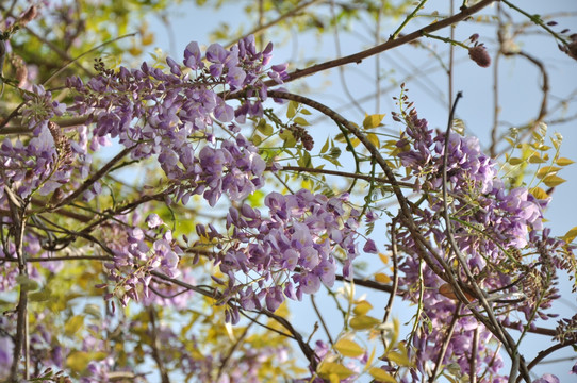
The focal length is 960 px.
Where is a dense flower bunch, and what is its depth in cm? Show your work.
Location: (186, 117)
Opposite edges: (76, 98), (261, 115)
Span in pixels = √((261 - 76)² + (115 - 98)²) = 186 px
Real span ≈ 20.0 cm
Depth = focal length × real span / span in pixels = 960 × 20.0 / 186 = 103.2 cm
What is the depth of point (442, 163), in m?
1.038
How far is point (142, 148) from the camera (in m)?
1.055
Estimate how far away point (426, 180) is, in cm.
106.3
